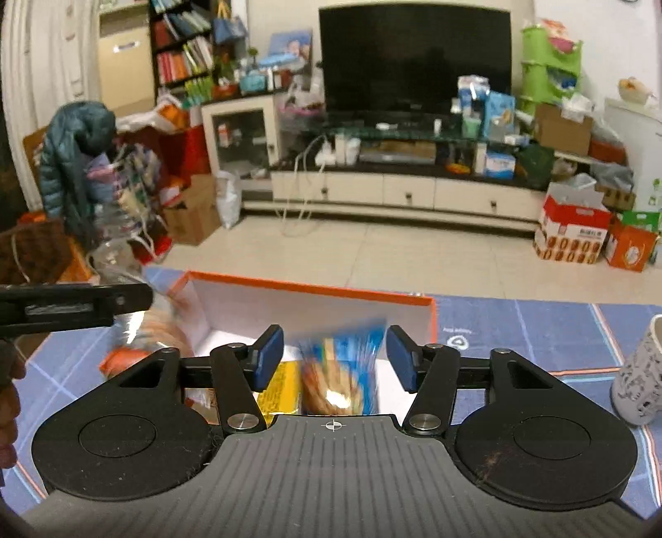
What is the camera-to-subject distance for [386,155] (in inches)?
55.02

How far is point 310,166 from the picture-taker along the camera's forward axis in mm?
1463

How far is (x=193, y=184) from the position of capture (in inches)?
58.09

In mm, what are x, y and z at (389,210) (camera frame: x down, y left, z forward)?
(-232, -245, 1444)

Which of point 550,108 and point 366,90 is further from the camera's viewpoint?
point 366,90

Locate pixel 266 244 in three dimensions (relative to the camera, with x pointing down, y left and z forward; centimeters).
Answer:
(-6.9, 33.6, 142.7)

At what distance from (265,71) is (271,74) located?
0.132 feet

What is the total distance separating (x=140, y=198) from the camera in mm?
1241

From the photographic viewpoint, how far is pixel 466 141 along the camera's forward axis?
127.5 cm

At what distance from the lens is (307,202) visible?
1.54m

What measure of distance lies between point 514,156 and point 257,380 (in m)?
1.48

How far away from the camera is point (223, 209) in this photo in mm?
1544

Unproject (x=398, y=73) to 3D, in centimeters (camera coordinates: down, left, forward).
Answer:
(-96.3, -31.4, 137.0)

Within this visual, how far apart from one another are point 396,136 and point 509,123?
554 mm

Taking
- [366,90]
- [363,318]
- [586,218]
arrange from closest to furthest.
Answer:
[363,318] < [586,218] < [366,90]

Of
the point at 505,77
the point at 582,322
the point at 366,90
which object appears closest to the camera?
the point at 582,322

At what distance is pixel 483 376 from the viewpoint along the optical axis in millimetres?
81

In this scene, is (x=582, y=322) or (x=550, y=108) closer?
(x=582, y=322)

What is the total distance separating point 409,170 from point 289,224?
0.66 metres

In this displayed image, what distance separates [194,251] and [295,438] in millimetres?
1538

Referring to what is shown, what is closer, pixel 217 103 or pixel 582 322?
pixel 582 322

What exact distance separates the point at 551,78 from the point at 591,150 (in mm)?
439

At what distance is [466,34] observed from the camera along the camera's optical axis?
1.14 metres
